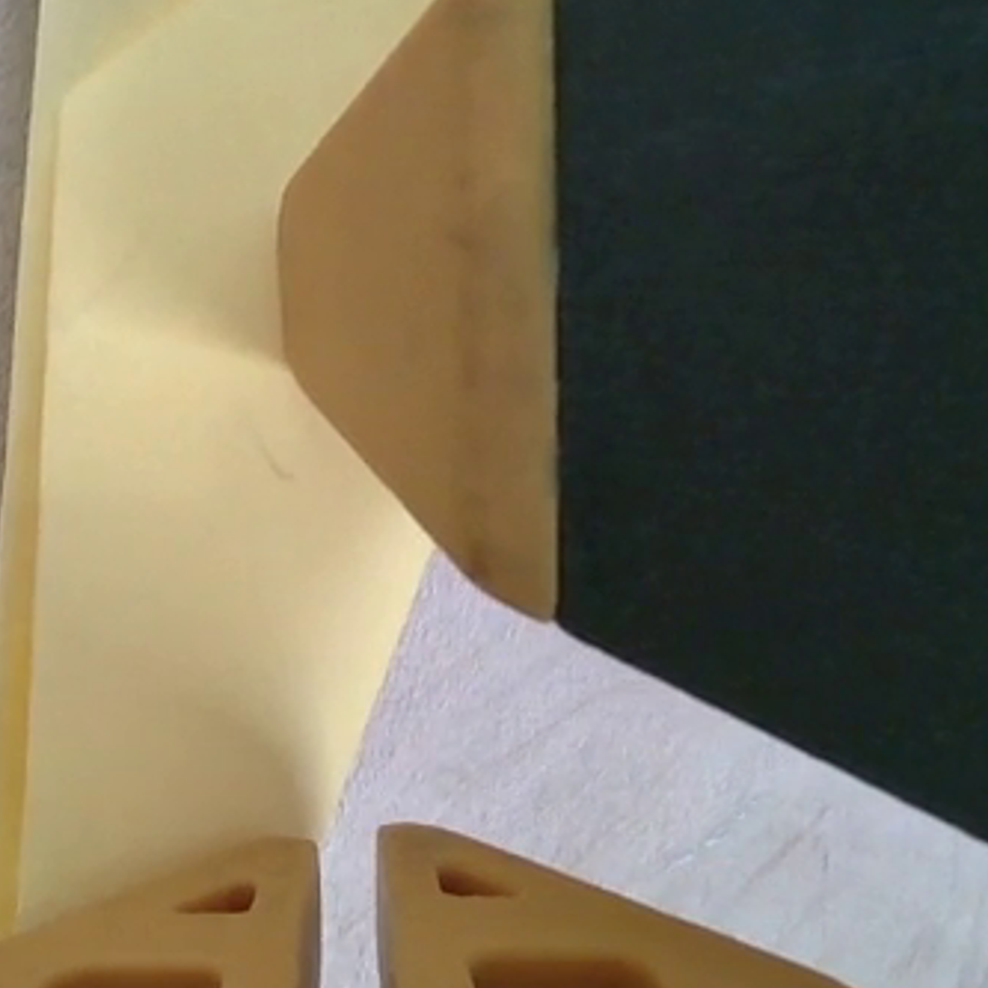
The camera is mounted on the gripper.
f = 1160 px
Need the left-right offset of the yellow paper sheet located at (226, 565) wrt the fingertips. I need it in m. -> 0.010 metres left.
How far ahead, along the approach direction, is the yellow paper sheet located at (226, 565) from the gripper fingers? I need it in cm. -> 1.9 centimetres.
